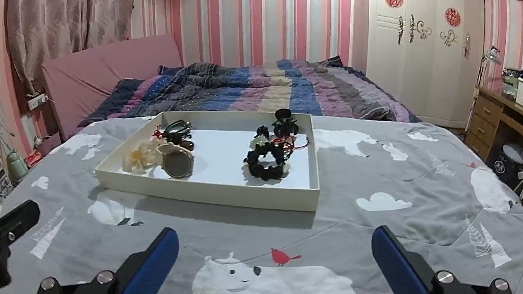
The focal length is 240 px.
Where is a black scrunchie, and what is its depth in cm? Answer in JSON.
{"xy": [257, 170], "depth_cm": 33.2}
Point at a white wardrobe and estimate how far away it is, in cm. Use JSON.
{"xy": [418, 1], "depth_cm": 166.8}
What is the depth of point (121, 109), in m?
1.354
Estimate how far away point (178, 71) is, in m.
2.018
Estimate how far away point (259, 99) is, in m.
1.347
